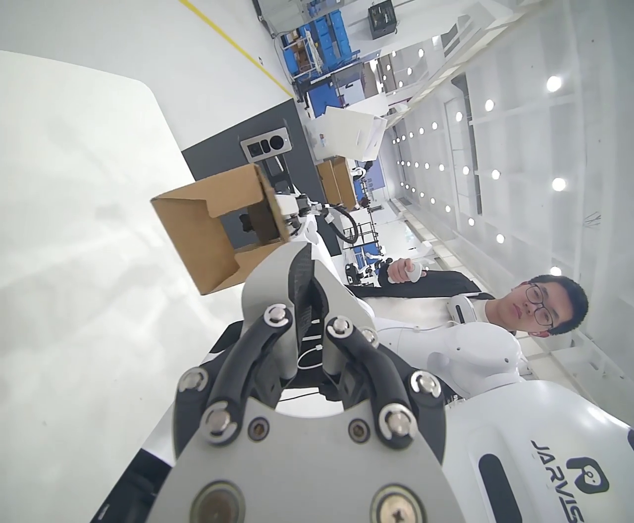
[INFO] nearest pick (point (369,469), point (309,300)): Point (369,469).
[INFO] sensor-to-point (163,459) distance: 66.8 cm.
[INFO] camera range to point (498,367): 37.1 cm.
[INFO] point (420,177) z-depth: 712.0 cm.
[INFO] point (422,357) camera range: 46.1 cm.
